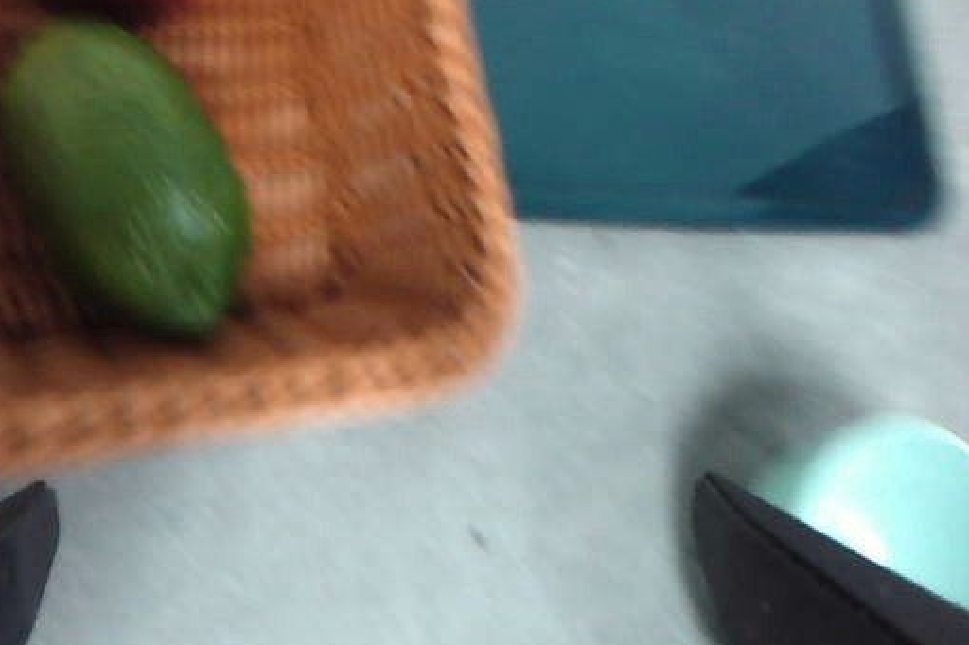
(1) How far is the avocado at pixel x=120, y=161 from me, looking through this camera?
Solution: ~0.213 m
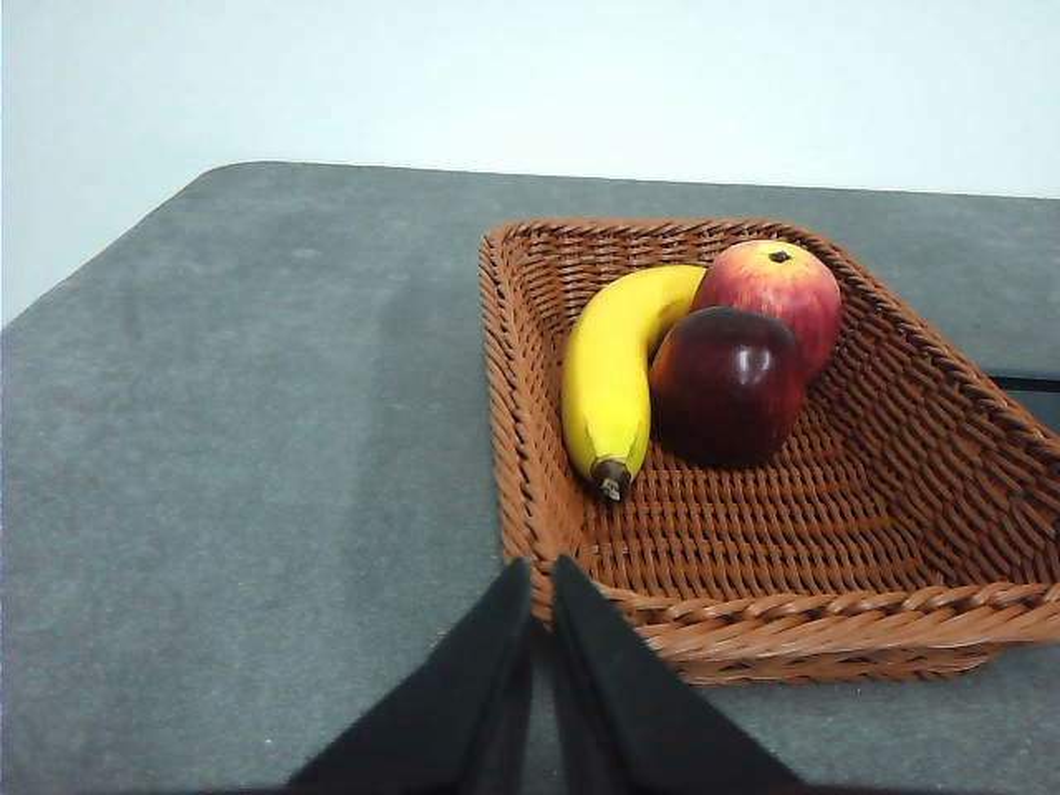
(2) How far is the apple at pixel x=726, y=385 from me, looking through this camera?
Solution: ~0.296 m
